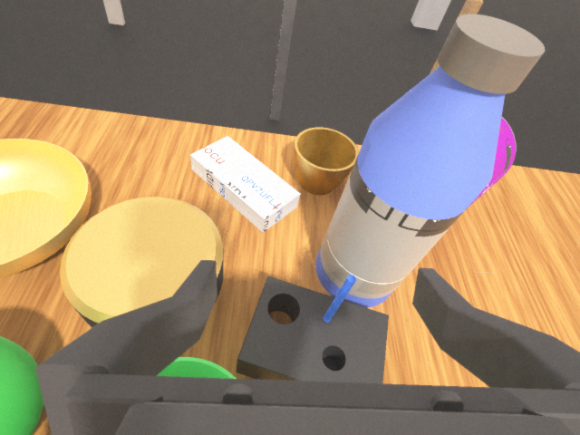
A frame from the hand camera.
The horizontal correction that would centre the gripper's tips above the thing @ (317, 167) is 15 cm.
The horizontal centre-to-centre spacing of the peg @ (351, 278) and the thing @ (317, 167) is 13 cm.
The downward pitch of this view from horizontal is 51°.
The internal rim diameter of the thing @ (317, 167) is 5 cm.
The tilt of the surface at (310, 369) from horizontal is 0°.
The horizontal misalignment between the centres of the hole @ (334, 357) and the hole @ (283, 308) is 4 cm.
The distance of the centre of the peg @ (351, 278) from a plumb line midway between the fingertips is 3 cm.
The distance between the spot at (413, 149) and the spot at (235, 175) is 15 cm.
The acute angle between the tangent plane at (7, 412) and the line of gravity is 26°.
